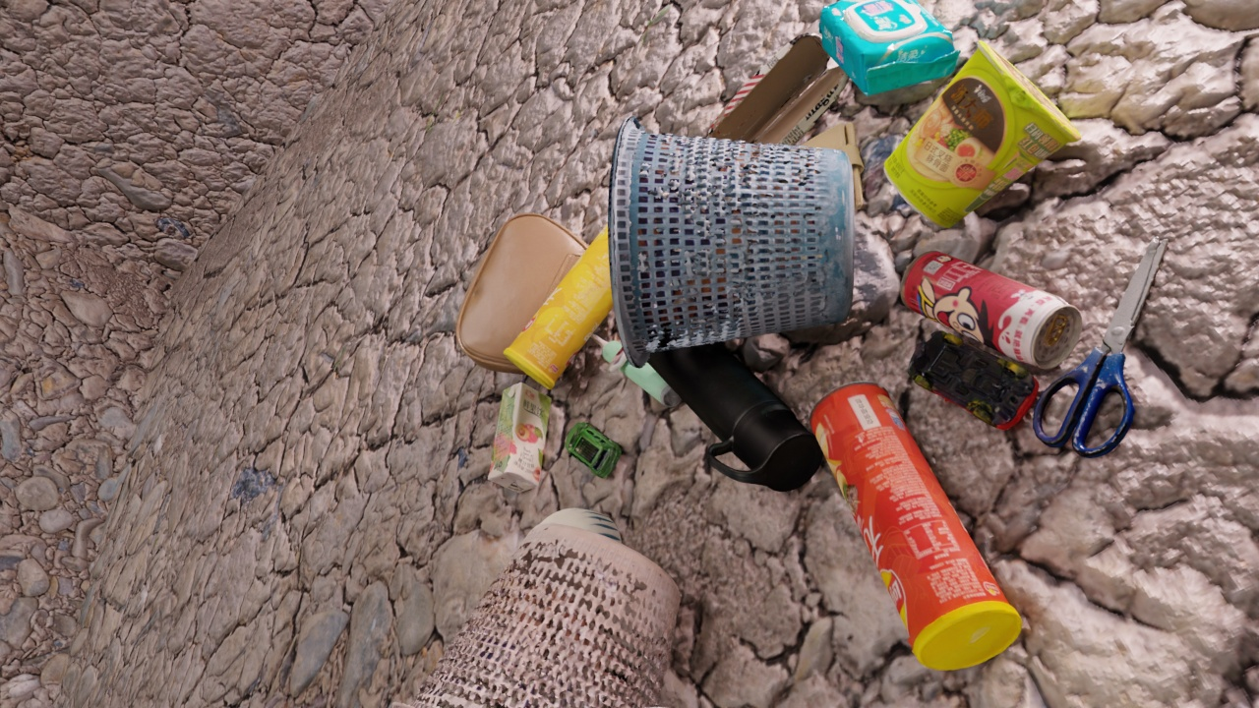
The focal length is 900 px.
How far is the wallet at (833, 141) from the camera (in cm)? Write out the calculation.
Edges: (811, 137), (864, 204)
Actual size across the line of sight ≈ 8.6 cm
Apparent size = √((864 − 811)² + (204 − 137)²) = 85 px
Distance = focal length × actual size / apparent size = 900 × 8.6 / 85 = 91.1 cm
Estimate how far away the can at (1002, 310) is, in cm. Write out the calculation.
Edges: (904, 278), (1077, 343)
Actual size across the line of sight ≈ 14.2 cm
Apparent size = √((1077 − 904)² + (343 − 278)²) = 185 px
Distance = focal length × actual size / apparent size = 900 × 14.2 / 185 = 69.1 cm
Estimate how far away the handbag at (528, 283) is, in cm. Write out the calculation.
Edges: (553, 220), (476, 364)
Actual size across the line of sight ≈ 20.7 cm
Apparent size = √((553 − 476)² + (364 − 220)²) = 163 px
Distance = focal length × actual size / apparent size = 900 × 20.7 / 163 = 114.3 cm
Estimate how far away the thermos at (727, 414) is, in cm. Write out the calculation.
Edges: (668, 351), (794, 489)
Actual size across the line of sight ≈ 17.6 cm
Apparent size = √((794 − 668)² + (489 − 351)²) = 187 px
Distance = focal length × actual size / apparent size = 900 × 17.6 / 187 = 84.7 cm
